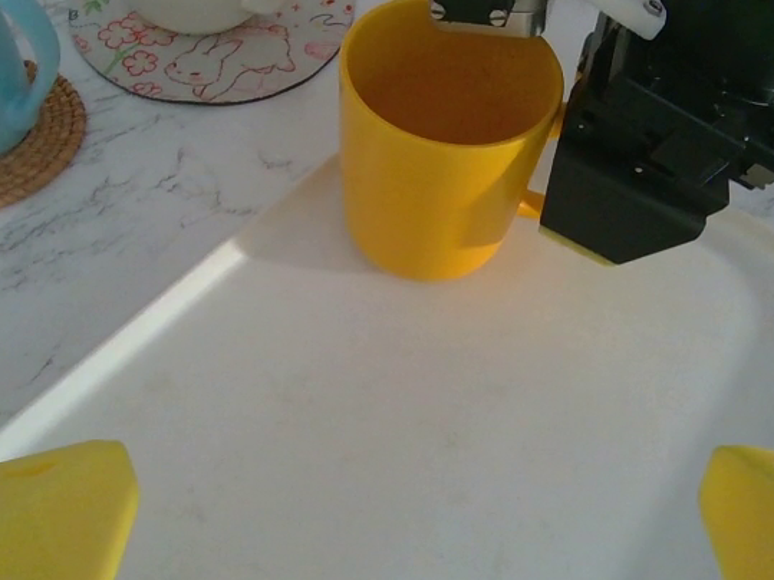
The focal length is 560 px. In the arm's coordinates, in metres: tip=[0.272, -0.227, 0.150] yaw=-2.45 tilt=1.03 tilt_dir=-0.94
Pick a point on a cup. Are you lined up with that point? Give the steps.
Cup: pixel (435, 144)
Going straight down, the gripper lands at: (381, 549)
Gap right in the image ≈ 0.007 m
Gap up in the image ≈ 0.112 m
Image right, in the arm's axes = (cos(yaw), sin(yaw)) = (cos(-2.45), sin(-2.45)) = (-0.770, -0.638)
Image up, in the arm's axes = (-sin(yaw), cos(yaw)) = (0.638, -0.770)
Move = gap right · image right + gap up · image up = 0.007 · (-0.770, -0.638) + 0.112 · (0.638, -0.770) = (0.066, -0.091) m
Target = tip + move = (0.272, -0.227) + (0.066, -0.091) = (0.338, -0.318) m
Distance to move = √(0.066² + (-0.091)²) = 0.112 m
Lined up (within 0.02 m)? 0.112 ≥ 0.02, so no
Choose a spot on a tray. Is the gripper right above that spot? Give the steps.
Tray: pixel (428, 431)
Going straight down, the gripper lands at: (381, 549)
Gap right in the image ≈ 0.018 m
Gap up in the image ≈ 0.046 m
Image right, in the arm's axes = (cos(yaw), sin(yaw)) = (cos(-2.45), sin(-2.45)) = (-0.770, -0.638)
Image up, in the arm's axes = (-sin(yaw), cos(yaw)) = (0.638, -0.770)
Move = gap right · image right + gap up · image up = 0.018 · (-0.770, -0.638) + 0.046 · (0.638, -0.770) = (0.015, -0.047) m
Target = tip + move = (0.272, -0.227) + (0.015, -0.047) = (0.287, -0.274) m
Distance to move = √(0.015² + (-0.047)²) = 0.049 m
Lined up (within 0.02 m)? 0.049 ≥ 0.02, so no
